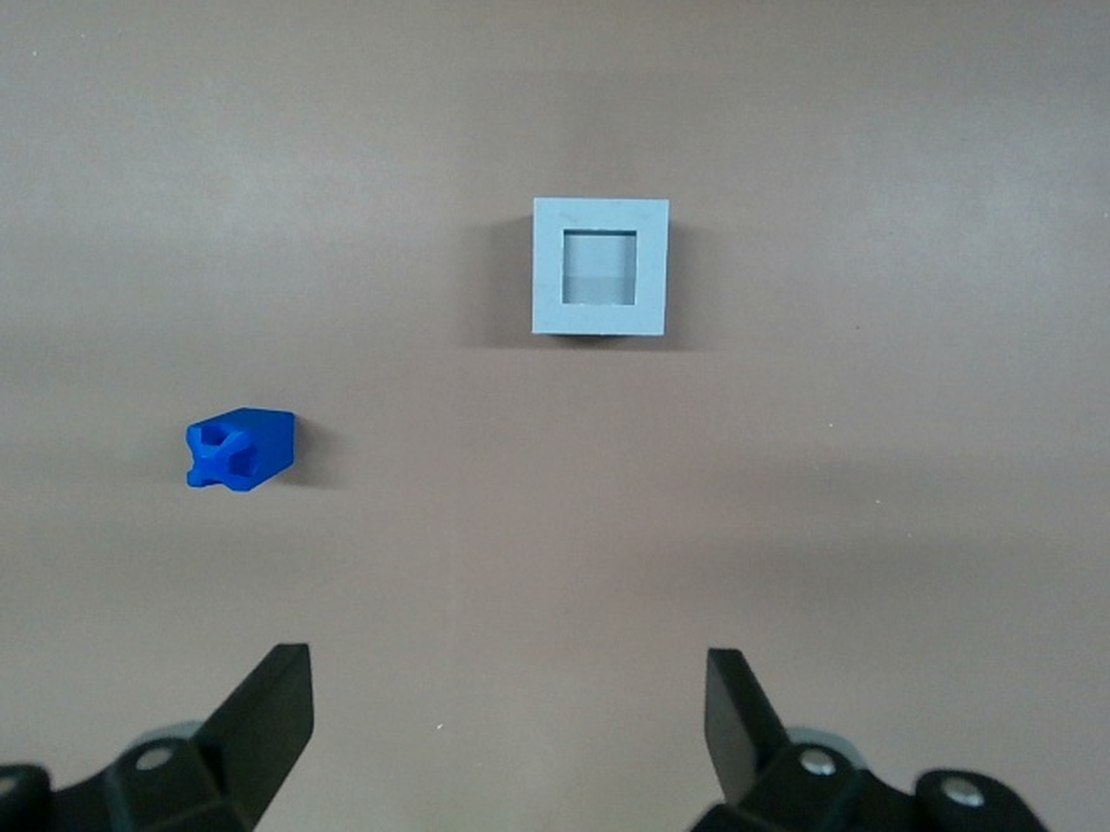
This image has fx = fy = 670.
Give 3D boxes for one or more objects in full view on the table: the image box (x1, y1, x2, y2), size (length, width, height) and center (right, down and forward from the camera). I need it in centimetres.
- blue plastic block: [186, 407, 295, 492], [5.1, 4.9, 9.2], [-23.6, 2.2, 51.0] cm

